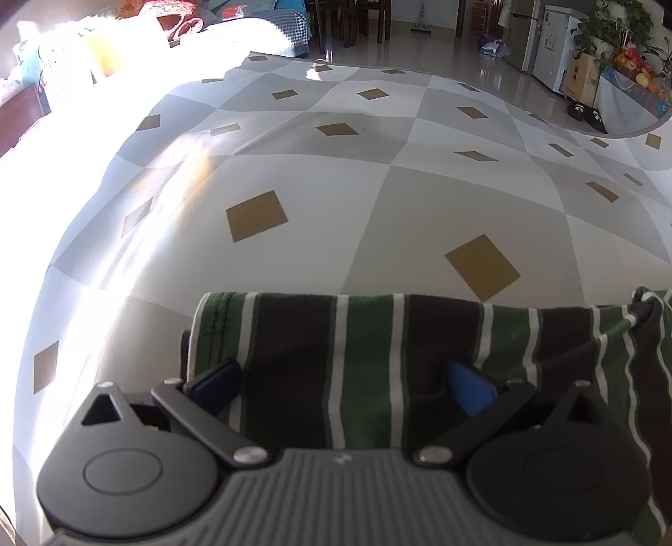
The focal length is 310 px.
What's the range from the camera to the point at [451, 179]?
10 inches.
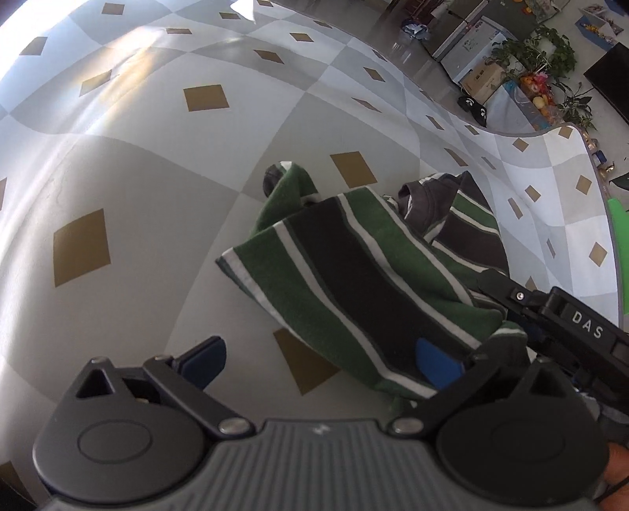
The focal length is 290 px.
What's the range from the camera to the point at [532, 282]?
15 inches.
